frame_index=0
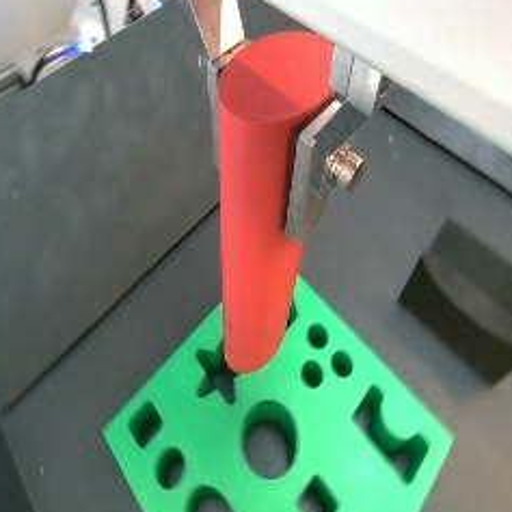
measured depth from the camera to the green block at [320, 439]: 31 cm
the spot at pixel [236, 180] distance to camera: 13 cm
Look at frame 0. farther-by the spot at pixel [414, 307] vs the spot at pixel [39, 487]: 8 cm
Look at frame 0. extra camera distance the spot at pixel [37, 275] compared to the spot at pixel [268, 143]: 25 cm
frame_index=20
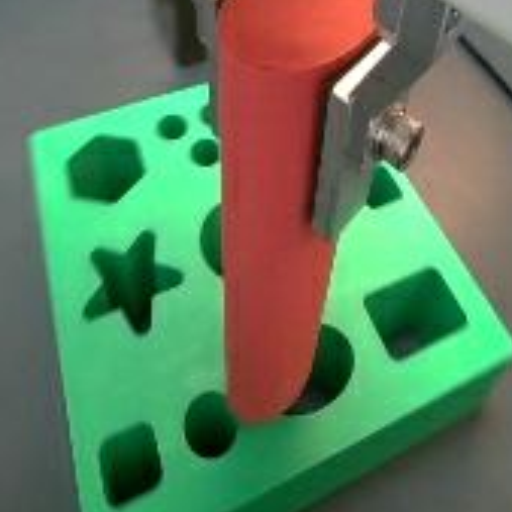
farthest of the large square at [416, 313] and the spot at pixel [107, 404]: the large square at [416, 313]
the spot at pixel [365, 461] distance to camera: 26 cm
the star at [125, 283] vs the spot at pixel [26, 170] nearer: the star at [125, 283]
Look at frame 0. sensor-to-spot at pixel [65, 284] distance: 39 cm
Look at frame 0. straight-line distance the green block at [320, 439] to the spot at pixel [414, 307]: 19 cm
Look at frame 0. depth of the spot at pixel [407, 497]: 29 cm
